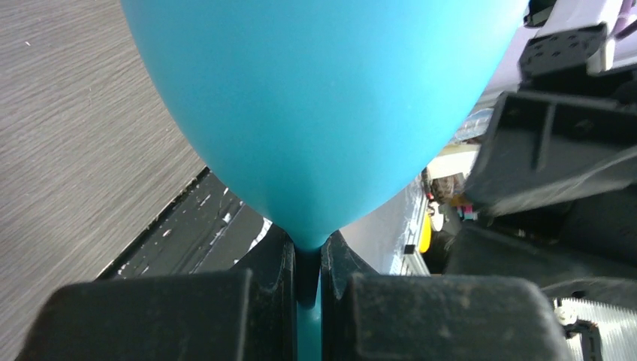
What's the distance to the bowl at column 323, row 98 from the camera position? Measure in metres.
0.067 metres.
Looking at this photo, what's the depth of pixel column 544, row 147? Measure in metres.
0.145 metres.
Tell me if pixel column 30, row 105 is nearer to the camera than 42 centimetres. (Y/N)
Y.
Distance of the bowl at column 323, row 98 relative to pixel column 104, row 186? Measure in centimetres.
29.3 centimetres.
